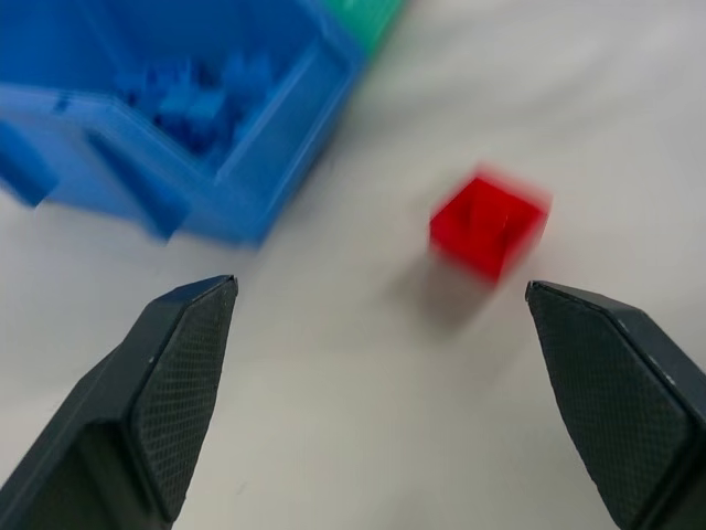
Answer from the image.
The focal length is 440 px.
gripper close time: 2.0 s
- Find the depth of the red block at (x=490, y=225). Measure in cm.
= 16.2
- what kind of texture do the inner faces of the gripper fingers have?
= they have a fine grid-like texture.
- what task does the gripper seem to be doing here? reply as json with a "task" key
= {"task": "picking up a block"}
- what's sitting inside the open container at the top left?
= small blue pieces
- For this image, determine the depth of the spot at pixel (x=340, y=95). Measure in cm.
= 20.6
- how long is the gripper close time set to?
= 2.0 s
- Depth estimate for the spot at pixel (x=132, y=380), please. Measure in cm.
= 6.1
